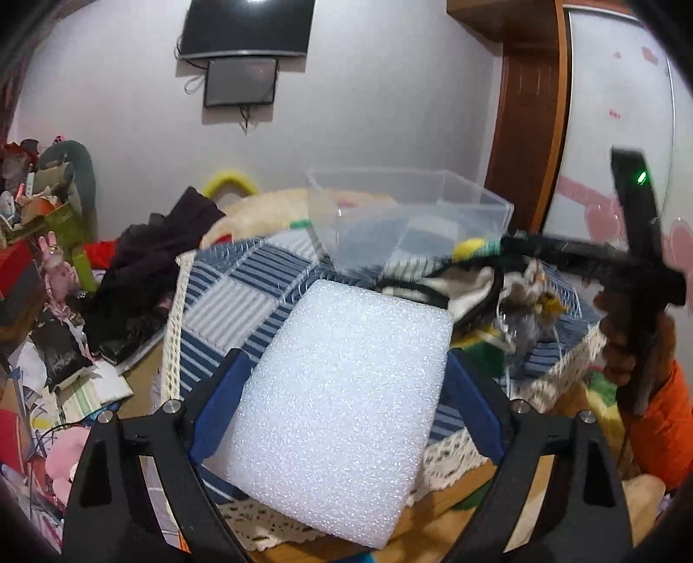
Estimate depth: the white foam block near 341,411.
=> 9.2 centimeters
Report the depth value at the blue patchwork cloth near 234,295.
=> 24.1 centimeters
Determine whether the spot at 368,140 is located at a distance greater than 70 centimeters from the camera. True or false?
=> True
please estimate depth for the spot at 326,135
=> 146.1 centimeters
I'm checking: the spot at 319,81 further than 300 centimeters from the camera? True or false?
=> False
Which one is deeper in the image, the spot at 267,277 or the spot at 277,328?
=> The spot at 267,277
